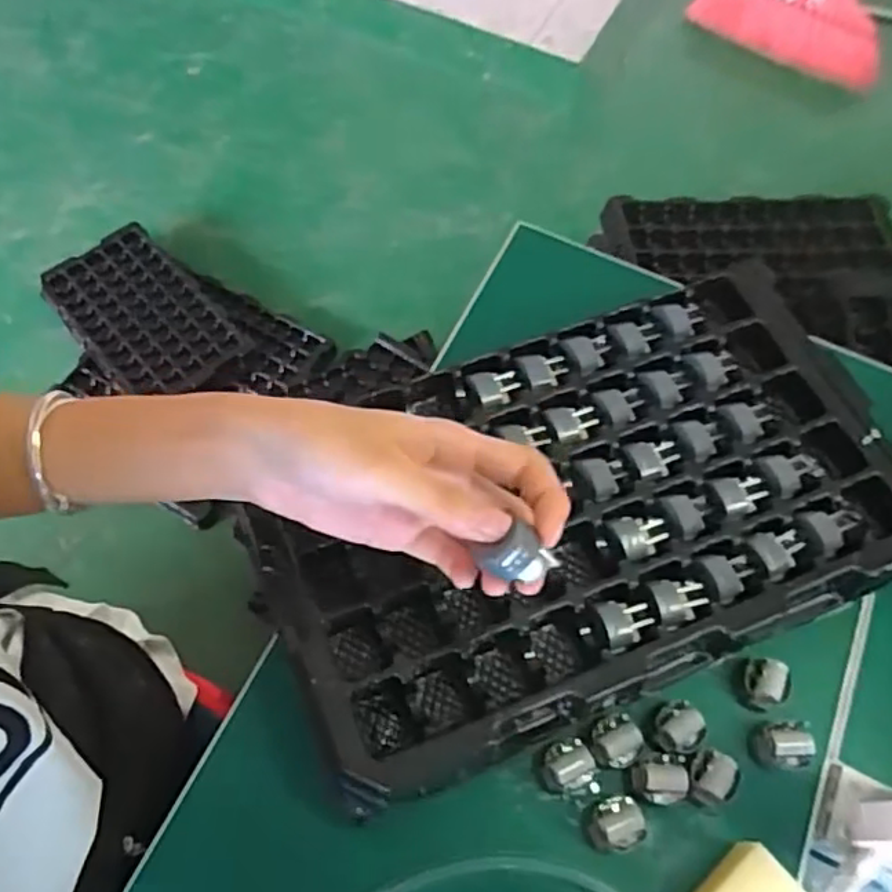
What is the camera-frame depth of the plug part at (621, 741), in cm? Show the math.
Edge pixels: (618, 712), (618, 769)
Real size across the line of sight ≈ 2.9 cm
Apparent size = 769 - 712 = 57 px
Focal length ≈ 780 px
Depth = focal length × real size / apparent size = 780 × 2.9 / 57 = 39.7 cm
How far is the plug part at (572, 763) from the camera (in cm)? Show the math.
Edge pixels: (539, 770), (598, 770)
Real size across the line of sight ≈ 3.0 cm
Apparent size = 598 - 539 = 59 px
Depth = focal length × real size / apparent size = 780 × 3.0 / 59 = 39.7 cm
